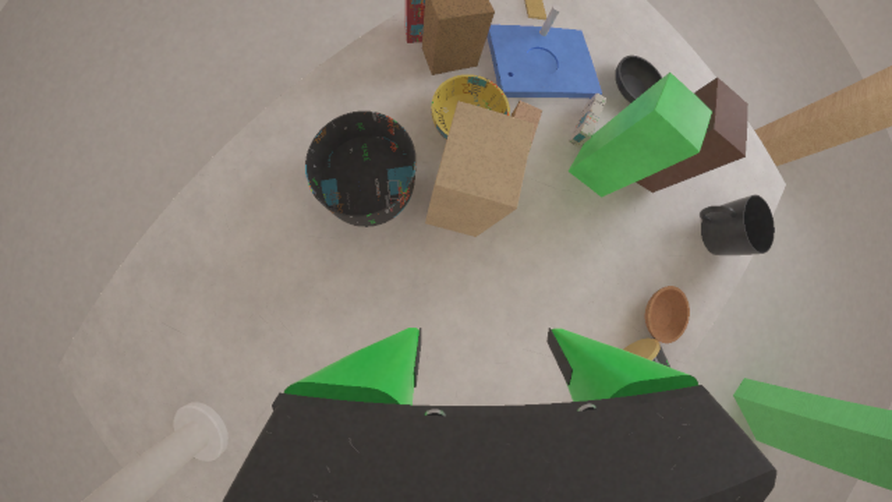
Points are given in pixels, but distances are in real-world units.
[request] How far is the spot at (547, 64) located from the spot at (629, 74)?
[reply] 6 in.
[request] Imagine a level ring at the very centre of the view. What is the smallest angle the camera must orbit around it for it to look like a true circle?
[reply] 7 degrees.
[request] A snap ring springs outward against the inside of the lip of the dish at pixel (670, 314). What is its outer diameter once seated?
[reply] 3 in.
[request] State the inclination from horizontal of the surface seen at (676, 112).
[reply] 0 degrees.
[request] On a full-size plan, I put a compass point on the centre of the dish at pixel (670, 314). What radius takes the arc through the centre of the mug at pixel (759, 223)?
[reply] 8 in.
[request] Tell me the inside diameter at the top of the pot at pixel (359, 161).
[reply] 5 in.
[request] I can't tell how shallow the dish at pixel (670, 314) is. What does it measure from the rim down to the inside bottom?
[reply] 1 in.
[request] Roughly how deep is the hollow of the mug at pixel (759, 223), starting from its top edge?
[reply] 4 in.
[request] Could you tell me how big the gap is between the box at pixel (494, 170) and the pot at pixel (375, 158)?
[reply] 1 in.
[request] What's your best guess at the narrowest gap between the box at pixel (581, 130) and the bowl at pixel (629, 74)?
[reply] 2 in.
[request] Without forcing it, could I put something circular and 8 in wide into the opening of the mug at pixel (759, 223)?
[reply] No.
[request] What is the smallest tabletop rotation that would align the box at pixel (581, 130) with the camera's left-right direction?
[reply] 62 degrees.
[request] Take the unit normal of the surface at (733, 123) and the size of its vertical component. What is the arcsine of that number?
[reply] 90 degrees.
